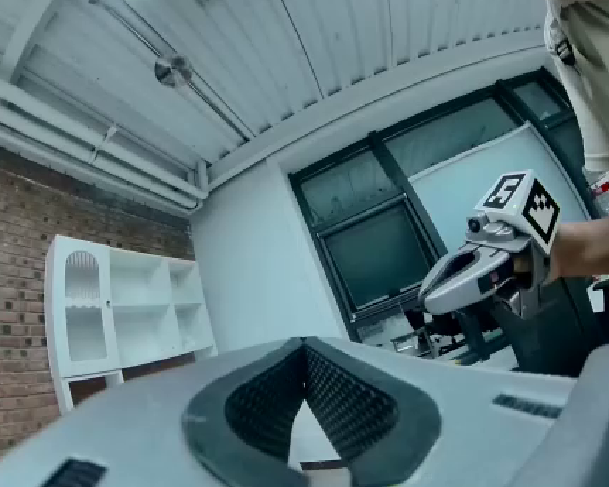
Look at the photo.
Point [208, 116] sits 155 centimetres from the camera.
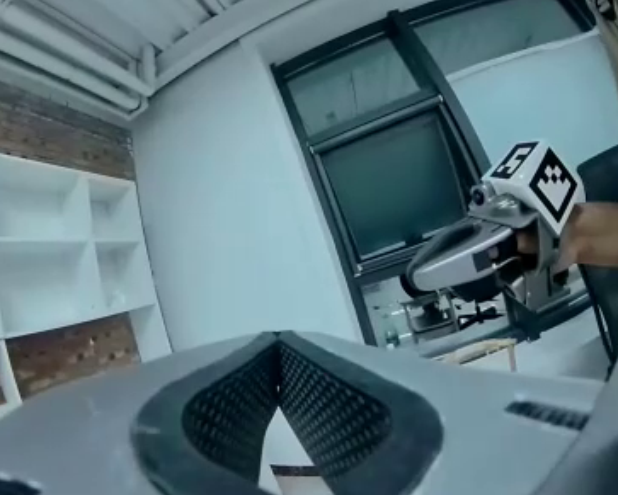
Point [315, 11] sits 121 centimetres from the camera.
